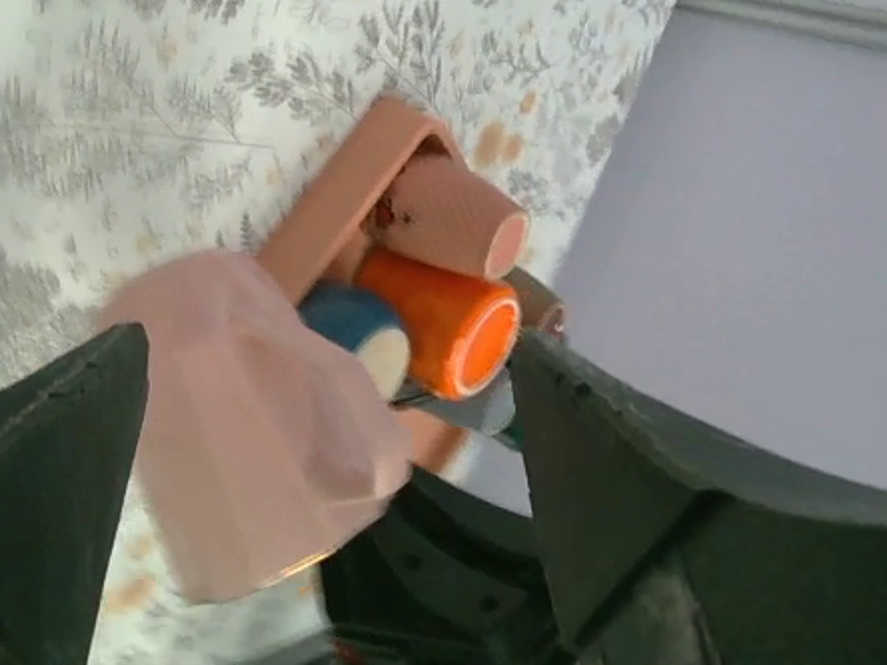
Question: In this wrist-cam shot, is the mug located at (x=262, y=426) right of the fingers? Return a boolean.
Answer: false

